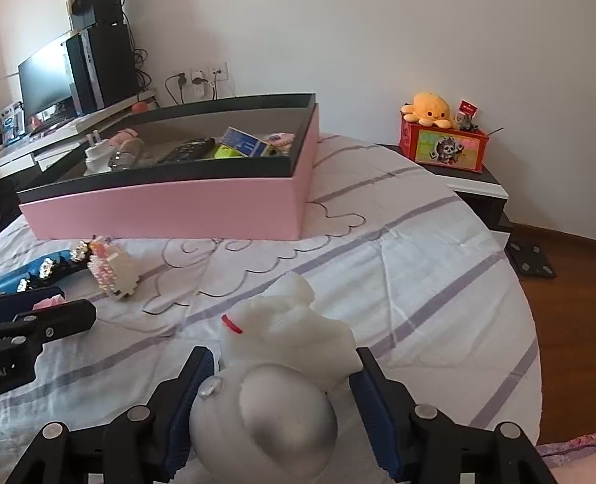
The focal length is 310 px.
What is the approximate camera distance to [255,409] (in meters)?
0.070

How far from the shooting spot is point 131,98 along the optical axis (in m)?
1.076

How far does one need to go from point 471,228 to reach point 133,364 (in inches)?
9.47

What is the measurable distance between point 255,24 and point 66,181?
118.0 centimetres

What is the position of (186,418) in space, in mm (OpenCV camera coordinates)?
(-31, 49, 72)

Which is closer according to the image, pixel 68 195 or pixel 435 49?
pixel 68 195

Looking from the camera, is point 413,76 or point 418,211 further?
point 413,76

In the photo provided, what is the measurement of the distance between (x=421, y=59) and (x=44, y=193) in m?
1.300

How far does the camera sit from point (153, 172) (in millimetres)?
188

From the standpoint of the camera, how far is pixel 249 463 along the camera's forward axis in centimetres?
6.2

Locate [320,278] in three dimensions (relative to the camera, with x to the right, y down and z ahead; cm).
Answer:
(1.3, 2.0, 17.1)

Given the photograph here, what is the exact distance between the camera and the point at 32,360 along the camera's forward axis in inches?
3.41

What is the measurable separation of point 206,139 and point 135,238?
0.602 feet

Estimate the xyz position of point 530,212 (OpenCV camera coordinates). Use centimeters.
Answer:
(125.3, -20.0, 130.5)

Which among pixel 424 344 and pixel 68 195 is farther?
pixel 68 195

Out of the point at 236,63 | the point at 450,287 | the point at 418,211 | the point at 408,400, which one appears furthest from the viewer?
the point at 236,63

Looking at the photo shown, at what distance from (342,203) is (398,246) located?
63 mm

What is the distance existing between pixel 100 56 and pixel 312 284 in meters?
1.290

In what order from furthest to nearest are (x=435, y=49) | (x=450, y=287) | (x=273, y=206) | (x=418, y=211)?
(x=435, y=49) > (x=418, y=211) > (x=273, y=206) > (x=450, y=287)

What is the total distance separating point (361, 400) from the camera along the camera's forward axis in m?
0.089

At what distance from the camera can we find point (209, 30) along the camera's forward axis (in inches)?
41.06

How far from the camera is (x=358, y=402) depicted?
92mm

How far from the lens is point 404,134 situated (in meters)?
1.133
